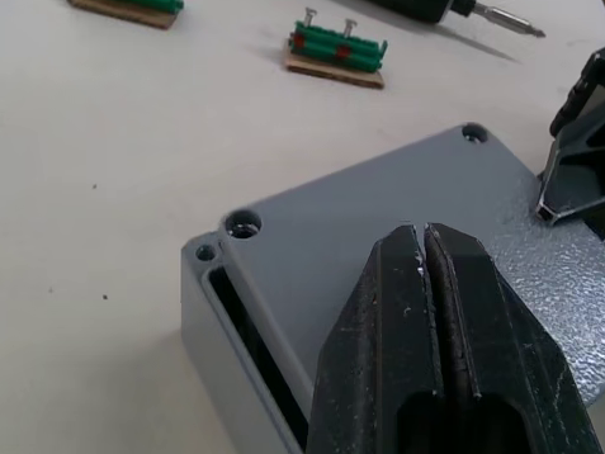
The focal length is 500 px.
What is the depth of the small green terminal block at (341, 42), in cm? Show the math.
Real span ≈ 4.6 cm
Endpoints: (294, 29), (383, 54)
Span in the image = √((383 − 294)² + (54 − 29)²) = 92 px
Distance from the camera = focal length × real span / span in the image = 500 × 4.6 / 92 = 25.0 cm
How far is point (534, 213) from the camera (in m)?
0.124
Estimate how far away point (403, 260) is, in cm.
8.3
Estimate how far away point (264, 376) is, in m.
0.104
